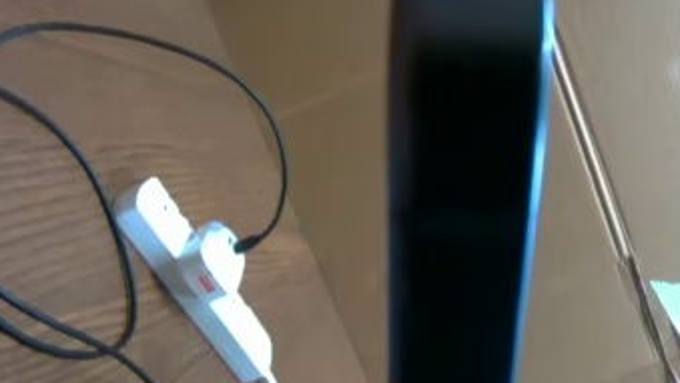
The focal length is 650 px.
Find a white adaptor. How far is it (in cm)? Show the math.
Location: (195, 261)
Opposite edges: (177, 298), (235, 253)
Size in pixels = sqrt((235 - 177)**2 + (298 - 253)**2) = 73 px
True size ~ 6.2 cm
Depth = focal length * true size / size in pixels = 650 * 6.2 / 73 = 55.2 cm
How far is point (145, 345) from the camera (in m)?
0.482
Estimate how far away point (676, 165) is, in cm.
92.5
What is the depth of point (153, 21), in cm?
72.3
